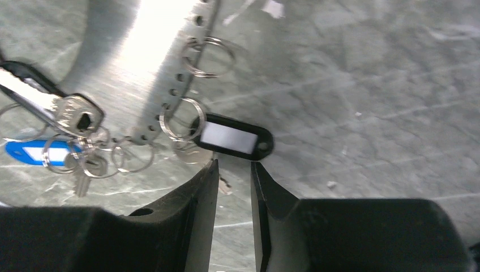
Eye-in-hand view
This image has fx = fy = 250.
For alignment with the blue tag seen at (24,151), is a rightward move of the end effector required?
No
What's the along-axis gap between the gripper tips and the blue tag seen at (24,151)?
1.0cm
